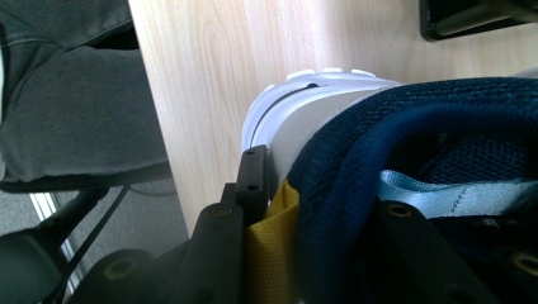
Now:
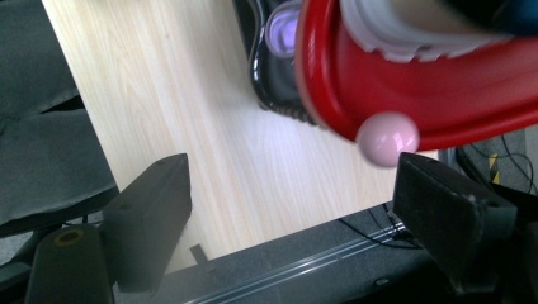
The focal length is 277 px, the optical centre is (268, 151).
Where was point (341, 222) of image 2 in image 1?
hidden
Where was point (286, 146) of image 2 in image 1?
hidden
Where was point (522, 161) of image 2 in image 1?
out of view
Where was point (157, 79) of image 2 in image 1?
out of view
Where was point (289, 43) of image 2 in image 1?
out of view
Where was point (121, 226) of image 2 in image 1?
on the gripper
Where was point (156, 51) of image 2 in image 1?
out of view
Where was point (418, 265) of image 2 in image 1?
out of view
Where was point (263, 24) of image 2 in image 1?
out of view
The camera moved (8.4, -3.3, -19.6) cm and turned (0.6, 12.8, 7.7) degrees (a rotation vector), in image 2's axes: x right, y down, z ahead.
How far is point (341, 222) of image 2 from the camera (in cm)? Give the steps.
Match in image 1: hidden, so can't triangulate
Estimated depth: about 132.6 cm
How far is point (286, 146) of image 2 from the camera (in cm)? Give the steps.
Match in image 1: hidden, so can't triangulate
Estimated depth: about 49.6 cm
